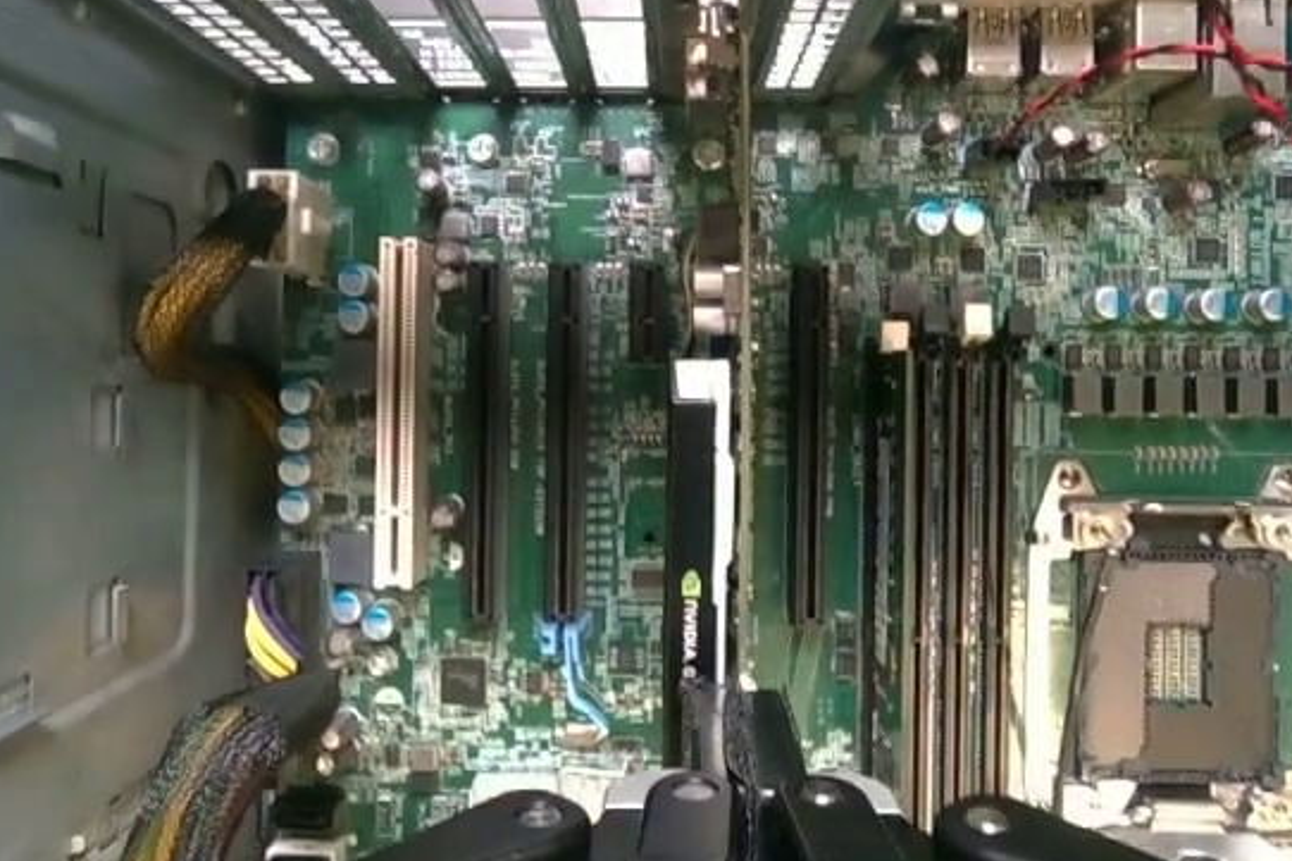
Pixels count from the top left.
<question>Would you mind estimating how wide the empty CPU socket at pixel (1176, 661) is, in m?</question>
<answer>about 0.046 m</answer>
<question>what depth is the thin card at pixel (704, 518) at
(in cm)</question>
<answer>about 16.9 cm</answer>
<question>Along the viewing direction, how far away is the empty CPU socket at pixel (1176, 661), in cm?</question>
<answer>about 23.6 cm</answer>
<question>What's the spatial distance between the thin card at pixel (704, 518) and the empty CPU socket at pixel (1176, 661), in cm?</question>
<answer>about 14.9 cm</answer>
